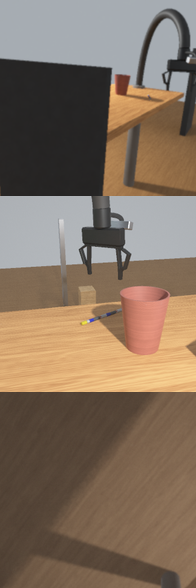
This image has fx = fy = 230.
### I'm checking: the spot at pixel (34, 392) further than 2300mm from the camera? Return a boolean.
false

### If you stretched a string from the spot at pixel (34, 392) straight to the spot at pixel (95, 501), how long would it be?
484mm

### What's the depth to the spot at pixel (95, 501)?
1055mm

